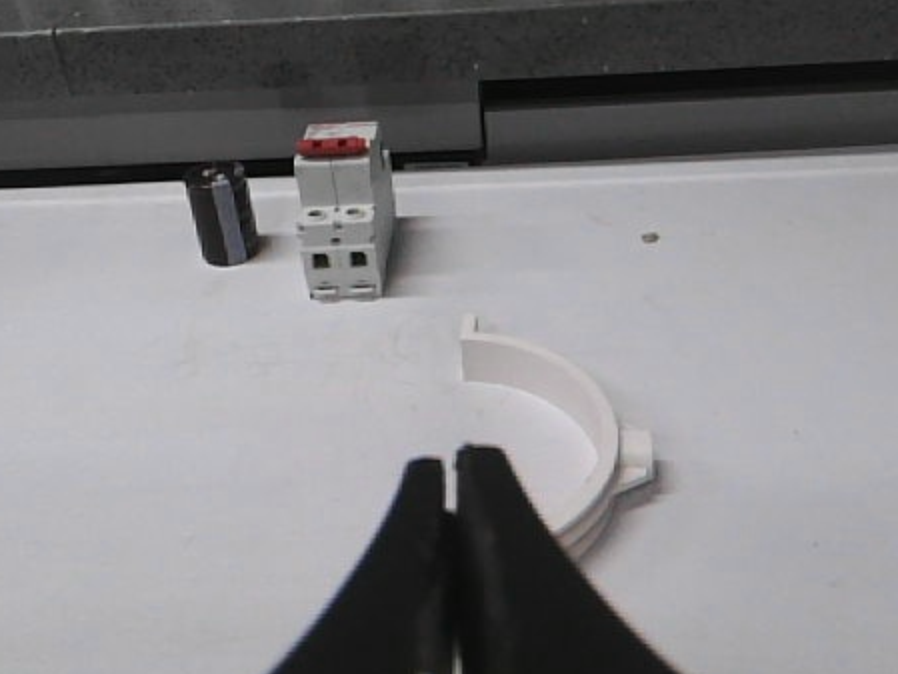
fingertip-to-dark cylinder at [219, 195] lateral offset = Left: 12 cm
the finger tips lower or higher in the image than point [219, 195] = Lower
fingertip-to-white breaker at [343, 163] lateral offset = Left: 5 cm
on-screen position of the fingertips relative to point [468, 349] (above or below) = Below
